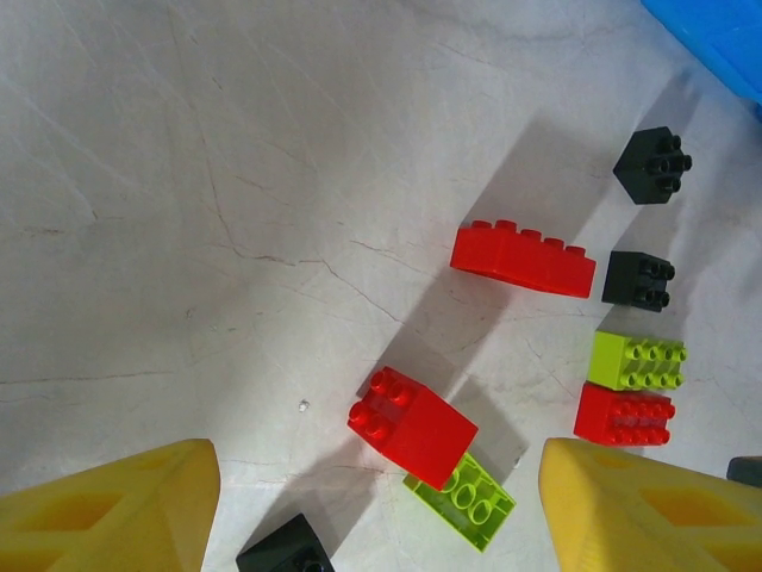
Question: Tell me whether the long red brick at pixel column 523, row 259 or the chunky red brick at pixel column 410, row 424 is closer to the end effector's fingertips. Answer in a sentence.
Answer: The fingertips lie closer to one of the long red brick at pixel column 523, row 259 and the chunky red brick at pixel column 410, row 424: the chunky red brick.

